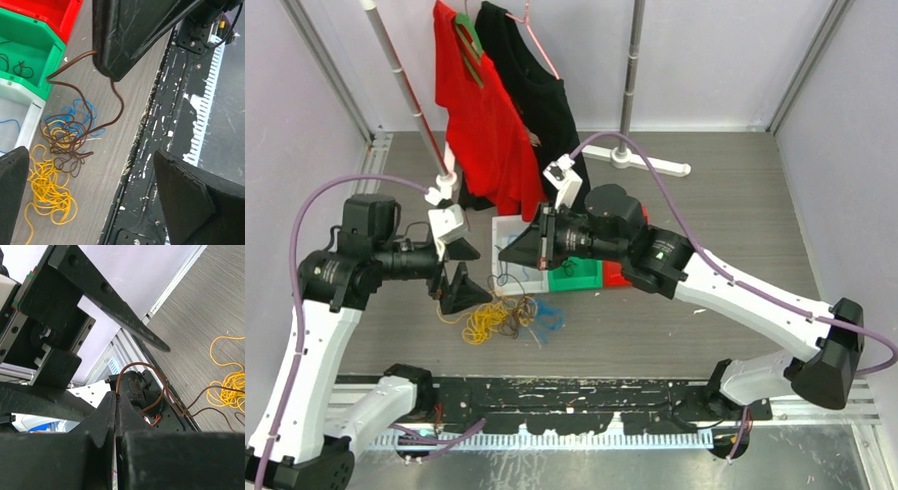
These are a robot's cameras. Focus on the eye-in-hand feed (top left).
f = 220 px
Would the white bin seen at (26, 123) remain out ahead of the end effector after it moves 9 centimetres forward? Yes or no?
Yes.
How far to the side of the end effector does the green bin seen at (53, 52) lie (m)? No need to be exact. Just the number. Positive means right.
-0.07
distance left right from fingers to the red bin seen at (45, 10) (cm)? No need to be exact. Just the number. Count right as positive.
-10
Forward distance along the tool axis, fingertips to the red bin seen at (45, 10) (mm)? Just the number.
414
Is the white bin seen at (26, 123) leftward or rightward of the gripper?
left
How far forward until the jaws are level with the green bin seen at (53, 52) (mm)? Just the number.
284
